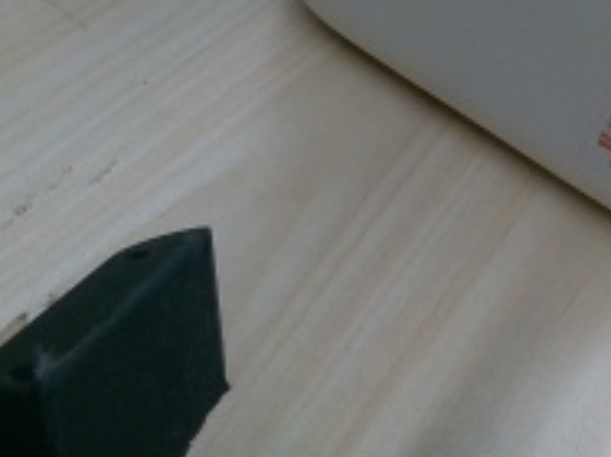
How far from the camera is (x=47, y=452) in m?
0.068

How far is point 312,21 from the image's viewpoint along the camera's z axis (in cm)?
22.3

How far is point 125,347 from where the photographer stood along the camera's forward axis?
79mm

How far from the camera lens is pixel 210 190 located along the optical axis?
0.192m

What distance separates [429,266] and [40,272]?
9.2 centimetres

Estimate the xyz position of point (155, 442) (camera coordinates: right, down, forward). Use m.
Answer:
(-0.016, 0.024, 0.085)

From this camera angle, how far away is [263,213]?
0.621 ft

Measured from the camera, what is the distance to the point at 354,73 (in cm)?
21.4

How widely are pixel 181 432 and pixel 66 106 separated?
13.2cm

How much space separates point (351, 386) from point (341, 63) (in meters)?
0.099

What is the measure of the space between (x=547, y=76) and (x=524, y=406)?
0.271ft

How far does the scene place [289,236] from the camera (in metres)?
0.187

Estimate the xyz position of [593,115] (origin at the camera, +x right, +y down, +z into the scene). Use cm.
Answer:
(7.2, -2.8, 16.8)

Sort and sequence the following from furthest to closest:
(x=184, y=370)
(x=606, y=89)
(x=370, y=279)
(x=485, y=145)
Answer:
(x=485, y=145) → (x=370, y=279) → (x=606, y=89) → (x=184, y=370)

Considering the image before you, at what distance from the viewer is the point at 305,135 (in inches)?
7.96

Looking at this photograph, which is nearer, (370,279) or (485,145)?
(370,279)

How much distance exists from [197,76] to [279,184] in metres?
0.042

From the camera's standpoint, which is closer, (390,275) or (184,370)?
(184,370)

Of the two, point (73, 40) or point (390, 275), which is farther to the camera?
point (73, 40)

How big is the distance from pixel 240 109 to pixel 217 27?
3.1 centimetres

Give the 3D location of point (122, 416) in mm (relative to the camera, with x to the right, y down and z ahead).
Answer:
(-18, 19, 78)

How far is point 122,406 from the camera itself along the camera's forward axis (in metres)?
0.078

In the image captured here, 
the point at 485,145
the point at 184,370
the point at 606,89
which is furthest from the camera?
the point at 485,145
